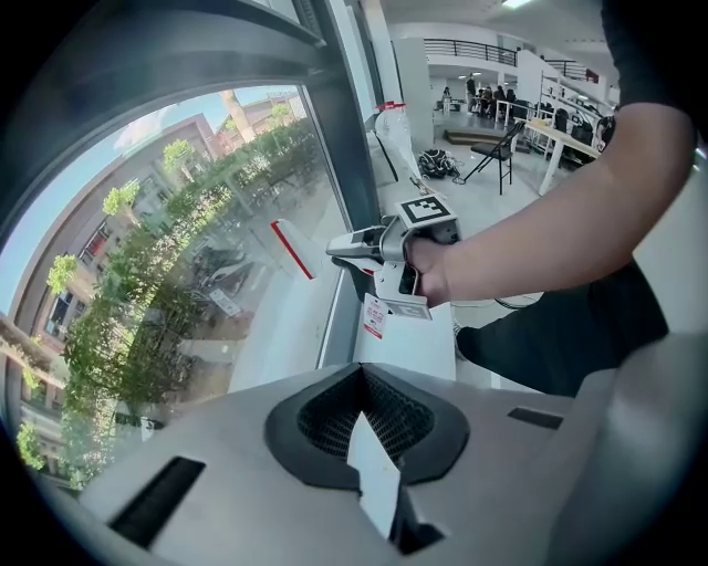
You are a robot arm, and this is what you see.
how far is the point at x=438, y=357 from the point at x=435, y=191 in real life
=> In the real scene, the point at x=435, y=191 and the point at x=438, y=357 are separated by 89.3 cm, point to point.
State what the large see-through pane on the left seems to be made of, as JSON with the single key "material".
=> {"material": "glass"}
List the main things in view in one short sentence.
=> In view are a window, trees and a building outside, a person's arm and leg, a hand-held device with a black-and-white marker, a chair, tables and a tangle of cables.
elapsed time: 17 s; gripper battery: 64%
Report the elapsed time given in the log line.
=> The elapsed time is 17 s.
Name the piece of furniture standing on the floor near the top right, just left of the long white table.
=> A black folding chair
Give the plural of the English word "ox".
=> Oxen
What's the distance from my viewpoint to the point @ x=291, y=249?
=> From where the picture was taken, the point @ x=291, y=249 is about 28.1 cm away.
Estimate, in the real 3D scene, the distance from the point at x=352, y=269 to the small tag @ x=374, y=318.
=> Straight-line distance, the point at x=352, y=269 to the small tag @ x=374, y=318: 8.8 cm.
